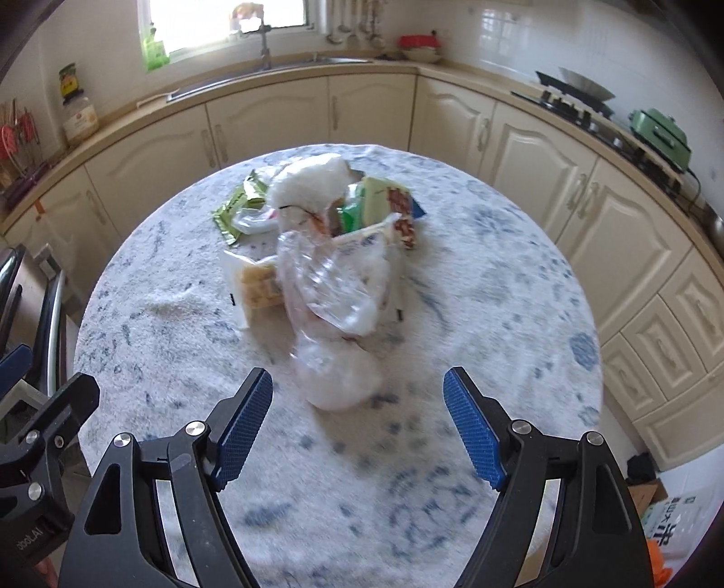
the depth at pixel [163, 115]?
20.4 inches

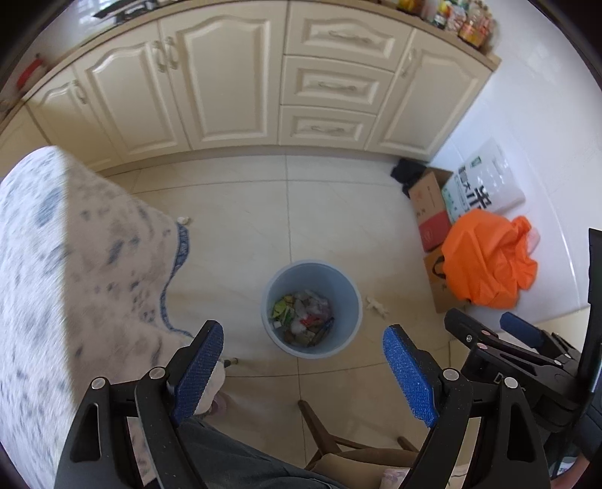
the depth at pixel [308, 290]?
30.2 inches

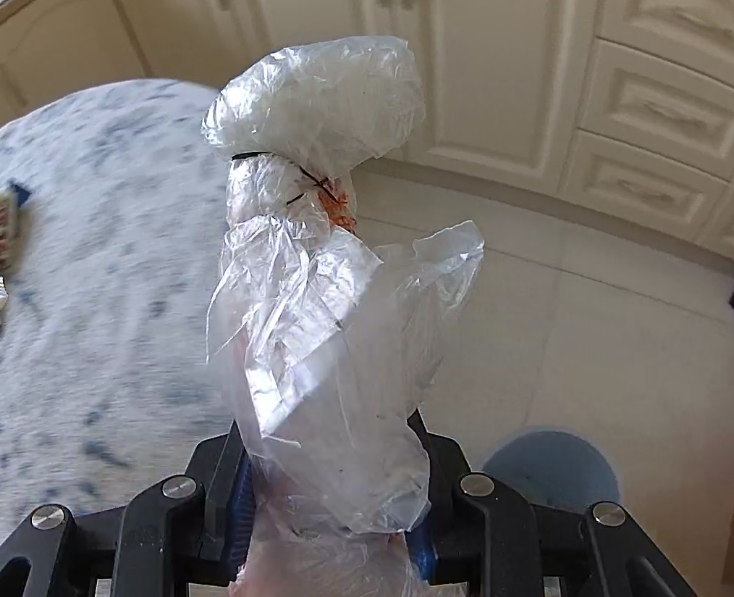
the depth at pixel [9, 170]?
11.7 inches

